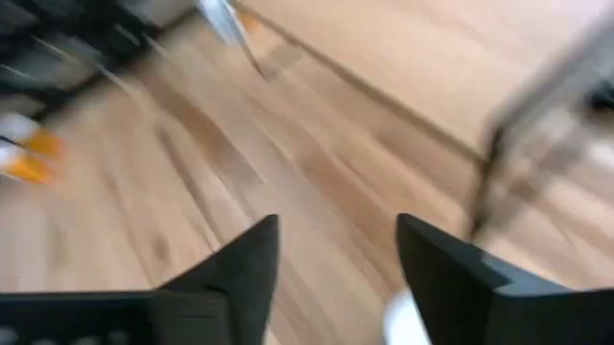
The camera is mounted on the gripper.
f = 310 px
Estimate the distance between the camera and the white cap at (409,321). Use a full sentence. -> The depth at the white cap at (409,321) is 27.4 cm.
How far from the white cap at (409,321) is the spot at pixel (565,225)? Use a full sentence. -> The estimated distance from the white cap at (409,321) to the spot at pixel (565,225) is 16.5 cm.
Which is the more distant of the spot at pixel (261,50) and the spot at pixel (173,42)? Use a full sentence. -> Out of the spot at pixel (261,50) and the spot at pixel (173,42), the one further from the camera is the spot at pixel (173,42).
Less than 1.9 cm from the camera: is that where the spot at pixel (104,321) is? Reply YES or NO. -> NO.
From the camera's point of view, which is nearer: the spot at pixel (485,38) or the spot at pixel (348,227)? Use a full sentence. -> When the spot at pixel (485,38) and the spot at pixel (348,227) are compared by distance to the camera, the closer is the spot at pixel (485,38).
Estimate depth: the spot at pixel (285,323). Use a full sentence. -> The spot at pixel (285,323) is at a depth of 30.2 cm.
